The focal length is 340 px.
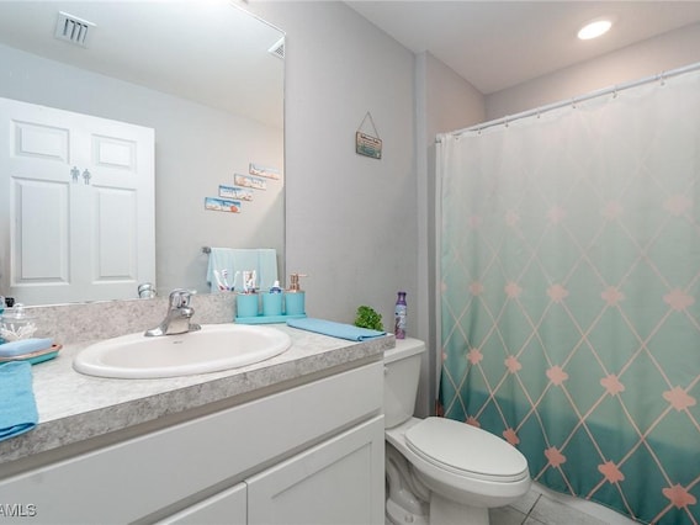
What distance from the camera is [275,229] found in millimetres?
1368

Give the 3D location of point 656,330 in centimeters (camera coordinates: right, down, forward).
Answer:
(119, 27, 136)

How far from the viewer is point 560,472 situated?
158cm

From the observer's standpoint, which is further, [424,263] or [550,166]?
[424,263]

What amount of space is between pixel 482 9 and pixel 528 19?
0.26 m

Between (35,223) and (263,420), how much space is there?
0.78 metres

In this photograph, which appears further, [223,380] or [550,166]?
[550,166]

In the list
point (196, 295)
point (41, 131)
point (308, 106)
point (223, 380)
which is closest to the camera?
point (223, 380)

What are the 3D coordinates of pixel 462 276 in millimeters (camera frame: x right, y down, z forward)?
(612, 77, 1881)

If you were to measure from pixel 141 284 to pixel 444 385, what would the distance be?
1.60m

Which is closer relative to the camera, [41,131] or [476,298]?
[41,131]

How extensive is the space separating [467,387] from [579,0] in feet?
6.42

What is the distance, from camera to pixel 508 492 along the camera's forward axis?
1111 millimetres

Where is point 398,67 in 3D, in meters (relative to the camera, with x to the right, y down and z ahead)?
(0.27, -1.09, 1.92)

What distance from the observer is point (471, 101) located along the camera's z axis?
238 cm

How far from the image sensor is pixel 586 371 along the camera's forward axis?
1517mm

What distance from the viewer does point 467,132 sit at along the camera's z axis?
6.20 ft

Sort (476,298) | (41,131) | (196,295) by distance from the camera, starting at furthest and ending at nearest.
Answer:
1. (476,298)
2. (196,295)
3. (41,131)

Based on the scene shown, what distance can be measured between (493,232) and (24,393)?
1808mm

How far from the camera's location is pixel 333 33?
1590 millimetres

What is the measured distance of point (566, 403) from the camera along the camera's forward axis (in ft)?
5.13

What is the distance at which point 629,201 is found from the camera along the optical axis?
1.42m

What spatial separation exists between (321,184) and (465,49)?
1.26 metres
